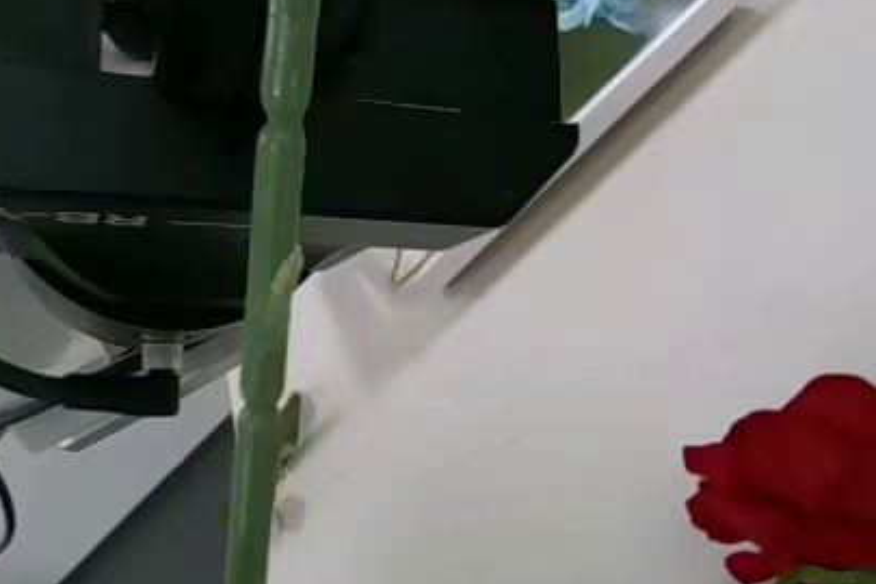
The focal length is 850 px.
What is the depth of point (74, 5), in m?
0.124
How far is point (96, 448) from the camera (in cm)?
270.0
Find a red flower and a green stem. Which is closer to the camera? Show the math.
Red flower: pixel (805, 481), depth ≈ 27.7 cm
Green stem: pixel (293, 14), depth ≈ 8.8 cm
Comparison: 8.8 < 27.7
Closer: green stem
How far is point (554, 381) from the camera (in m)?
0.505
